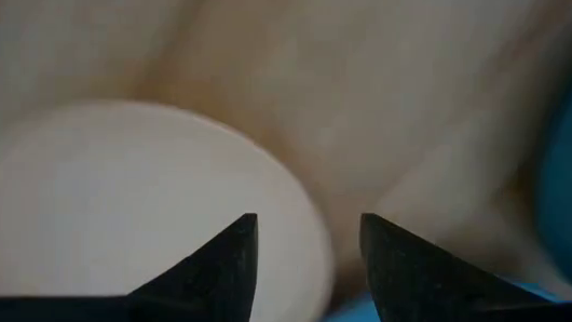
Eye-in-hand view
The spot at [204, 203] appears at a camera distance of 17.8 centimetres.
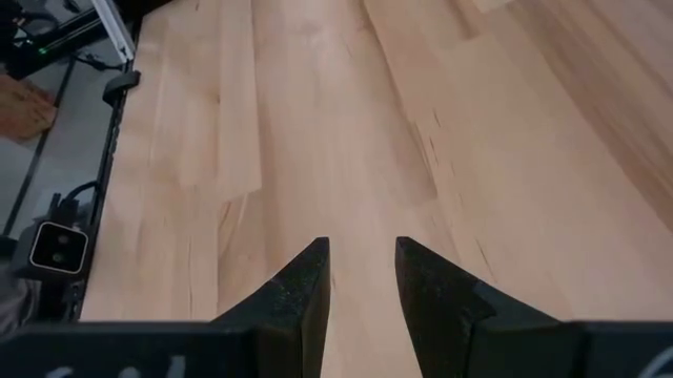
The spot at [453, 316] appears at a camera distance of 6.6 centimetres.
